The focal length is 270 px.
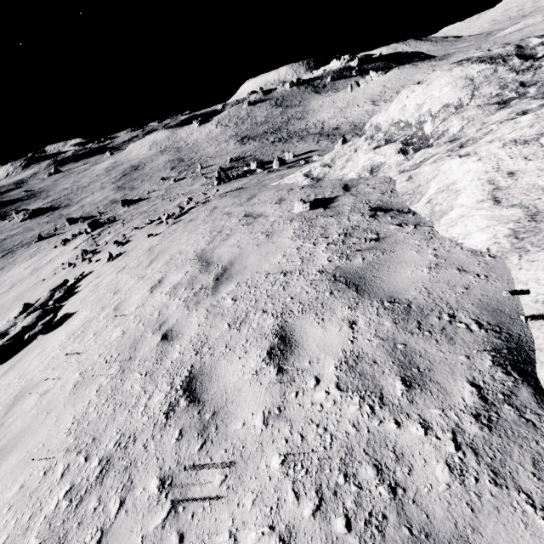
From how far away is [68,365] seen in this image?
4754 mm

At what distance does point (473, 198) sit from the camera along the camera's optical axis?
346 cm

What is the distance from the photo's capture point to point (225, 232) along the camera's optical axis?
23.9ft

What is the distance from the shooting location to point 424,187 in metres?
4.58

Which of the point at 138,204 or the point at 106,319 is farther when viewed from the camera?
the point at 138,204

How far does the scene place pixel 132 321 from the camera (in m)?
4.97

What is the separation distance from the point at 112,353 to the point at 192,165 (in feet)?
222

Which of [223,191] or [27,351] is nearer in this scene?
[27,351]

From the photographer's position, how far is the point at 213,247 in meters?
6.53

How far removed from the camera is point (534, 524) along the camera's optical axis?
1.27 metres

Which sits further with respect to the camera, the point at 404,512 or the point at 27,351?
the point at 27,351

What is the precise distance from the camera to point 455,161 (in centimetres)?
431

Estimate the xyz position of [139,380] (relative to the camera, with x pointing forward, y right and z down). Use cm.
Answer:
(342, -166, 136)

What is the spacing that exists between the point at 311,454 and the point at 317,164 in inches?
370

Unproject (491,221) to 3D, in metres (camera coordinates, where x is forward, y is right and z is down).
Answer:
(3.08, 2.49, -0.57)

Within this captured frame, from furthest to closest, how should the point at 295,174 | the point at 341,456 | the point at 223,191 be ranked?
the point at 223,191 > the point at 295,174 > the point at 341,456

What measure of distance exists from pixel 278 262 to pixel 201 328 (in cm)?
150

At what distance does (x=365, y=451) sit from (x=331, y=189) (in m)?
6.35

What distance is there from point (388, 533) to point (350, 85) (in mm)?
94003

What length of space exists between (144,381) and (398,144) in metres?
7.56

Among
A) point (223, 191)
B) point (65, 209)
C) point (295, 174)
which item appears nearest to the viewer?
point (295, 174)

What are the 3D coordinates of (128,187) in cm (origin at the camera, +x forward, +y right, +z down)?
(6462, -3403, -2009)

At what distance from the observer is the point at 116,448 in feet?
8.73
